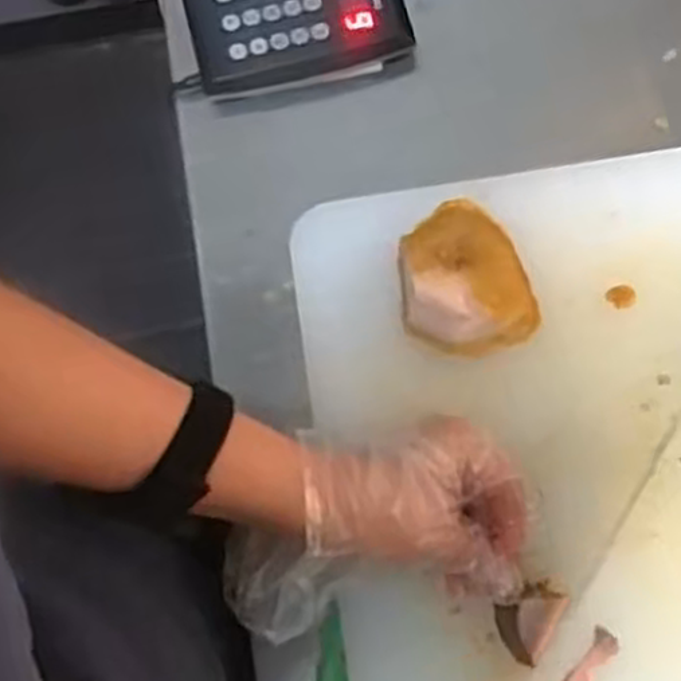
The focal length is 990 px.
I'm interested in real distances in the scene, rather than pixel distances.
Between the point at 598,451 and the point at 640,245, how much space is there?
0.381 feet

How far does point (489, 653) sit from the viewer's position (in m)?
0.502

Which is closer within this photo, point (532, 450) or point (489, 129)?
point (532, 450)

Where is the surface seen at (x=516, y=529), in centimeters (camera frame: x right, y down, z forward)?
(8.6, 9.1, 47.9)

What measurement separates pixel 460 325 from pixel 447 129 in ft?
0.509

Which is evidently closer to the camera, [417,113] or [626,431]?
[626,431]

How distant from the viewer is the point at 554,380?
0.530 metres

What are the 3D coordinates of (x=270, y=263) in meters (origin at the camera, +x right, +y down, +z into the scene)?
(-0.039, -0.046, 0.591)

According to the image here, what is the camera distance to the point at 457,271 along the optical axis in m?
0.523

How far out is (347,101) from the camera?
623 mm

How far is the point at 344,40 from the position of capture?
1.939 feet

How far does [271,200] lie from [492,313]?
6.66 inches

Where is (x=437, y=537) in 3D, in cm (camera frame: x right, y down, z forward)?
(4.5, 8.9, 45.5)

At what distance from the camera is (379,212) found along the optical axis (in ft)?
1.838

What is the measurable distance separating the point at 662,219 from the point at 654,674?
239 mm

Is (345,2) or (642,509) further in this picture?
(345,2)

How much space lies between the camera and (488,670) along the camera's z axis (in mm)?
502

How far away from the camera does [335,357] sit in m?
0.551

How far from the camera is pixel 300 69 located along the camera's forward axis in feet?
1.954

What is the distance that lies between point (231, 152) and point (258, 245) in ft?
0.210

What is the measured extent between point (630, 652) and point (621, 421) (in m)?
0.116
